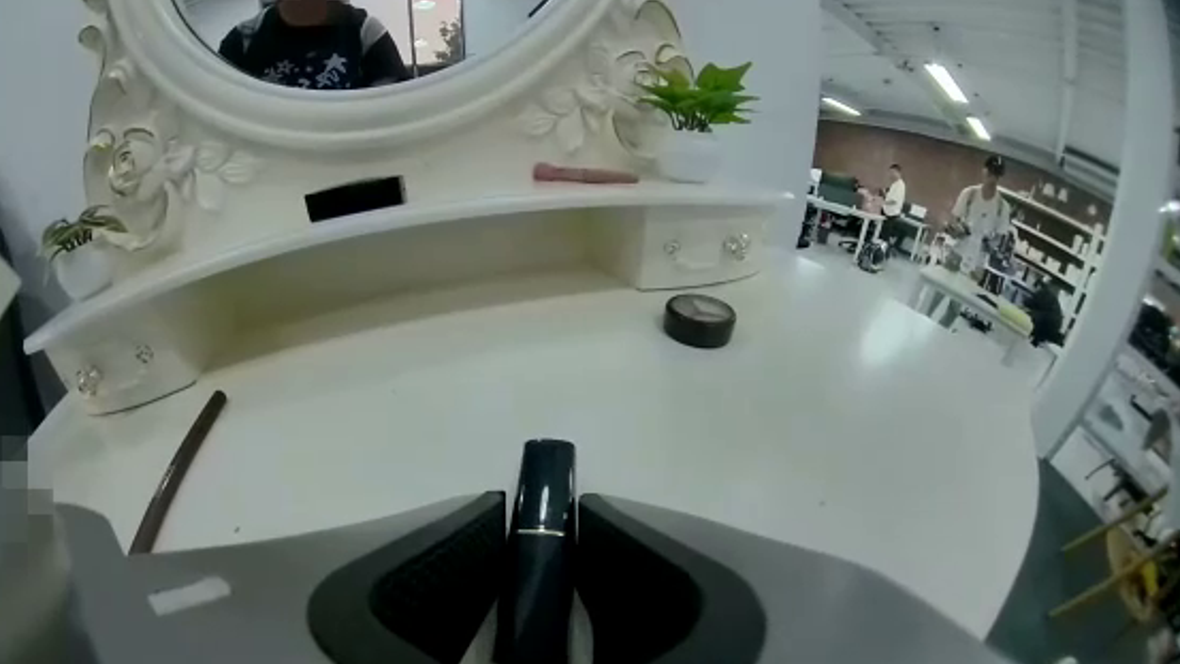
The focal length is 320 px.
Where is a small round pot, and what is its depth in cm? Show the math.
Location: (700, 317)
Edges: (664, 322), (735, 322)
Size in pixels = 735 − 664 = 71 px
Physical size ≈ 4.7 cm
Distance = focal length × physical size / size in pixels = 320 × 4.7 / 71 = 21.2 cm
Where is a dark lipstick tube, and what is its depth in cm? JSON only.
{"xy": [543, 590], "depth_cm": 8.8}
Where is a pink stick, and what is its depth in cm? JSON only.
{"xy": [585, 174], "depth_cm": 23.8}
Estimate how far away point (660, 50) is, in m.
0.259
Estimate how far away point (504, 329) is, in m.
0.230
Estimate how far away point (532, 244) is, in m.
0.326
